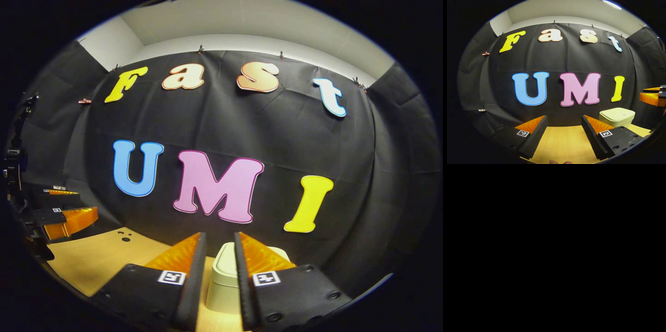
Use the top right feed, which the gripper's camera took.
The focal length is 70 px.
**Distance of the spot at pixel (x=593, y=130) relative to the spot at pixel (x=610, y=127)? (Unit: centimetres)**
2.9

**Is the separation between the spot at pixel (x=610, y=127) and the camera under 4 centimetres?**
No

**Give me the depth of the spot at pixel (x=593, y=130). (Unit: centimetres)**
6.8

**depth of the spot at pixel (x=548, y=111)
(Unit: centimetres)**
60.1

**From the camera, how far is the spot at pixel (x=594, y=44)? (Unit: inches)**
22.6

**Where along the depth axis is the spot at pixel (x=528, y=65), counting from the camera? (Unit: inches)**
22.6

